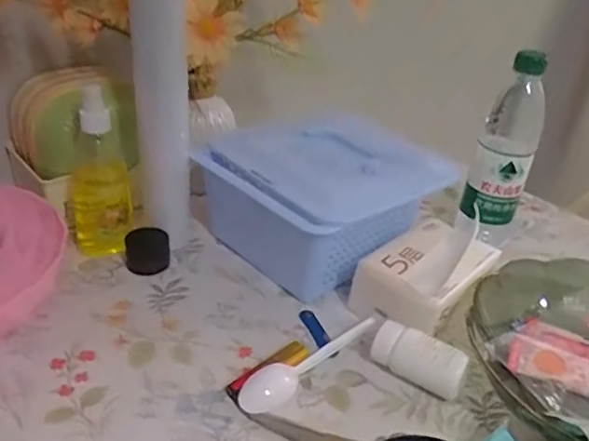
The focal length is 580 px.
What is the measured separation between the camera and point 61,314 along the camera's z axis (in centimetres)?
53.9

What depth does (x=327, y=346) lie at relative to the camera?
0.520m

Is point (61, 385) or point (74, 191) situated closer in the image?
point (61, 385)

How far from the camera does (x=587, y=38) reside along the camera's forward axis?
1.689 m

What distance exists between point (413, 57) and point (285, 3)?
493 millimetres

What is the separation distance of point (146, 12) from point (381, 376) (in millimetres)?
373

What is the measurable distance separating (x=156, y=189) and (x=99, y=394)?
0.253 meters

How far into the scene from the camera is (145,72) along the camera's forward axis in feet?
1.819

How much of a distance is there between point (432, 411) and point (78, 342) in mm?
309

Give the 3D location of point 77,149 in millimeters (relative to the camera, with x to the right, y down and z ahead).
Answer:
(-214, -70, 575)

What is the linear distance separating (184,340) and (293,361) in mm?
100

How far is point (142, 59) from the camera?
53.3 cm

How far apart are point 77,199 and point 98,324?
14.8 centimetres

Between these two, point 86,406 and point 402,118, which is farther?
point 402,118

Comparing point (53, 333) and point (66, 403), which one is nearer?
point (66, 403)

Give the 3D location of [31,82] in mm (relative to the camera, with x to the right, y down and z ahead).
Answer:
(-288, -151, 637)

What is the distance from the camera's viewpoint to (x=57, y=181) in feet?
1.991

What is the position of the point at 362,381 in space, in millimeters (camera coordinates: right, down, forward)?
(59, 139, 500)

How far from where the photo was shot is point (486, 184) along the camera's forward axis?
64.3 cm

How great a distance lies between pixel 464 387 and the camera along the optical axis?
500mm

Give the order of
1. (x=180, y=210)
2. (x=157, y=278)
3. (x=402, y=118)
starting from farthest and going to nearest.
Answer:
(x=402, y=118) → (x=180, y=210) → (x=157, y=278)

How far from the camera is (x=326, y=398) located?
0.482m

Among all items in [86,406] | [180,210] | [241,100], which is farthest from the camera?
[241,100]
